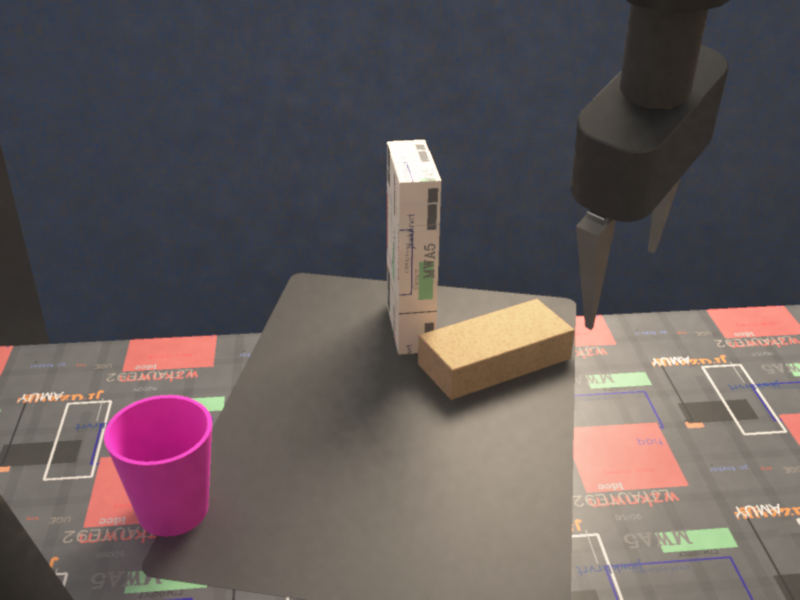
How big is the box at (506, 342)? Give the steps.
Real size: about 13.9 cm
Endpoints: (425, 370), (566, 323)
Size in pixels = sqrt((566 - 425)^2 + (370 - 323)^2) = 149 px
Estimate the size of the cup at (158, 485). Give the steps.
Real size: about 10.1 cm
Endpoints: (158, 396), (158, 535)
Size in pixels = 535 - 396 = 139 px
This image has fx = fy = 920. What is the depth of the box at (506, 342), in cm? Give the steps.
Distance = focal length * real size / size in pixels = 920 * 13.9 / 149 = 85.8 cm
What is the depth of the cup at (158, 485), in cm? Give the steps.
Distance = focal length * real size / size in pixels = 920 * 10.1 / 139 = 66.8 cm
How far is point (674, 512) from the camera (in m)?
0.699
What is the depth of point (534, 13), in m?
1.101
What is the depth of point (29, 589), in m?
0.156
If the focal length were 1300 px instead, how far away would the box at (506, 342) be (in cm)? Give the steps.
Distance = focal length * real size / size in pixels = 1300 * 13.9 / 149 = 121.3 cm
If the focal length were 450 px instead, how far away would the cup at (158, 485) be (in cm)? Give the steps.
Distance = focal length * real size / size in pixels = 450 * 10.1 / 139 = 32.7 cm
